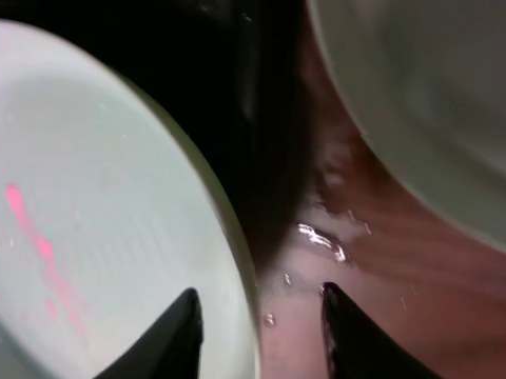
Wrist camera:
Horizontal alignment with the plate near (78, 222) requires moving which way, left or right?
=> left
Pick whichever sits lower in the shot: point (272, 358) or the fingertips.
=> Point (272, 358)
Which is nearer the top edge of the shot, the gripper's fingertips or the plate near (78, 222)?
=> The plate near (78, 222)
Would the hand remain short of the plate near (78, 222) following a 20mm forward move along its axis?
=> Yes
